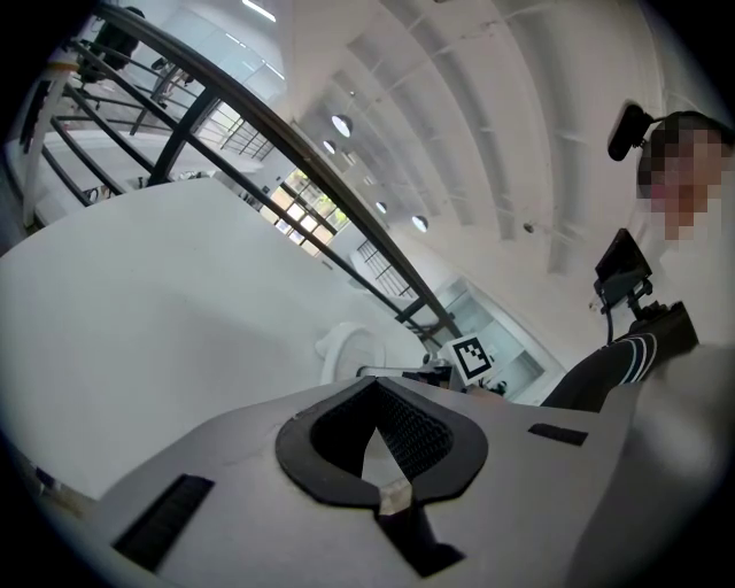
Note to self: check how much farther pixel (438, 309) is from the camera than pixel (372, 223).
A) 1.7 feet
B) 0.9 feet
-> A)
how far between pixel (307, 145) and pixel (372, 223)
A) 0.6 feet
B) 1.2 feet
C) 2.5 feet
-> B)
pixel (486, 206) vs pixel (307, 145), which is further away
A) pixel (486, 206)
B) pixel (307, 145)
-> A)
